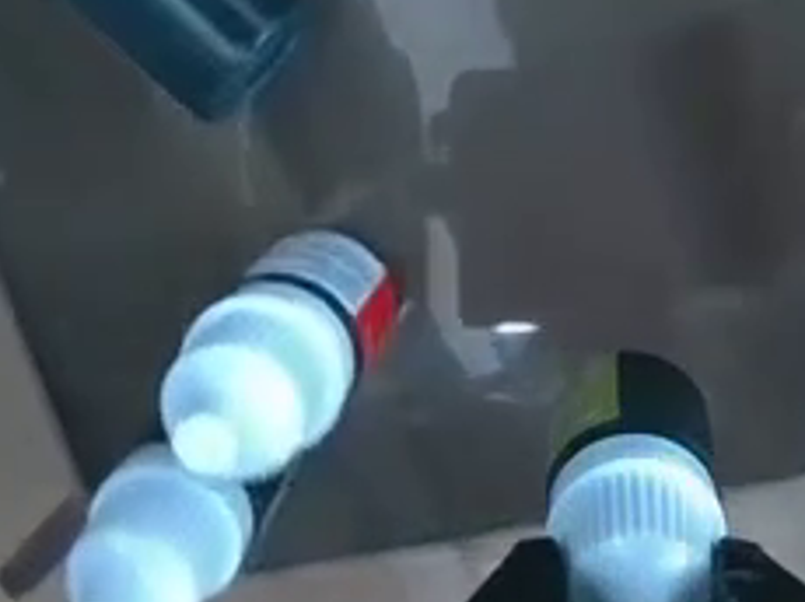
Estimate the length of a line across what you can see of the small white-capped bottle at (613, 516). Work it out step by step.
Actual size ≈ 1.7 cm
Edges: (547, 516), (722, 516)
Size in the image = 722 - 547 = 175 px
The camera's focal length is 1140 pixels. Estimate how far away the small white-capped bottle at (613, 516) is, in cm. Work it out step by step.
Distance from the camera = focal length · actual size / size in the image = 1140 · 1.7 / 175 = 11.1 cm
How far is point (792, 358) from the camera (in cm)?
15.1
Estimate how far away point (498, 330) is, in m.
0.152
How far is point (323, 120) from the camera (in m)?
0.143
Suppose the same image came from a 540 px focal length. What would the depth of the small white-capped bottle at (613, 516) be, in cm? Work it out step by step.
Distance from the camera = focal length · actual size / size in the image = 540 · 1.7 / 175 = 5.2 cm
